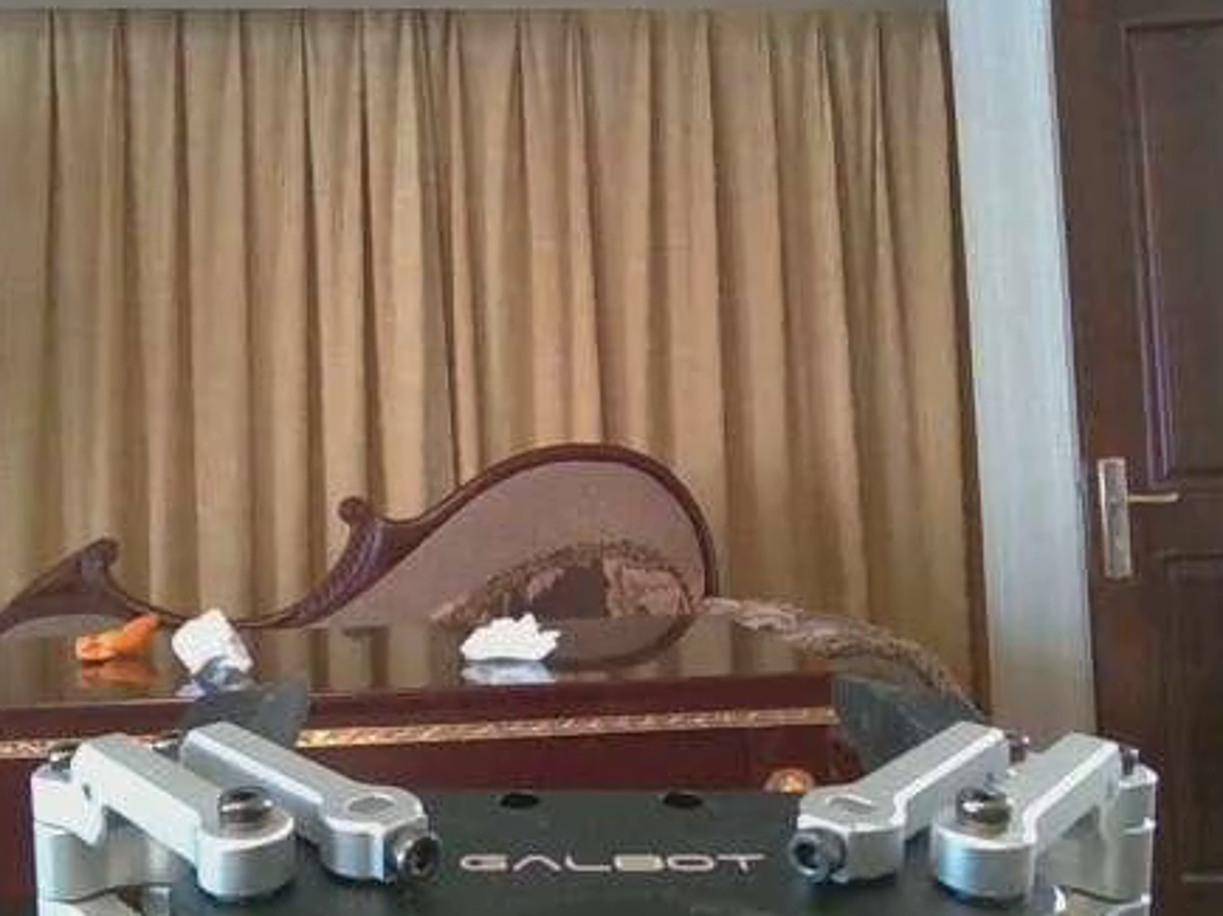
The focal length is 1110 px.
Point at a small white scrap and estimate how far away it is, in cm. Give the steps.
Location: (511, 638)
Opposite edges: (466, 638), (559, 638)
Size in the image = 559 - 466 = 93 px
Actual size: about 8.4 cm
Distance from the camera = focal length * actual size / size in the image = 1110 * 8.4 / 93 = 100.3 cm
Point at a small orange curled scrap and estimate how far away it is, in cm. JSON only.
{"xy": [122, 644], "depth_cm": 109.9}
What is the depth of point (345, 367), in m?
2.988
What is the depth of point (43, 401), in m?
2.969
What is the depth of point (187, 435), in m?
2.996
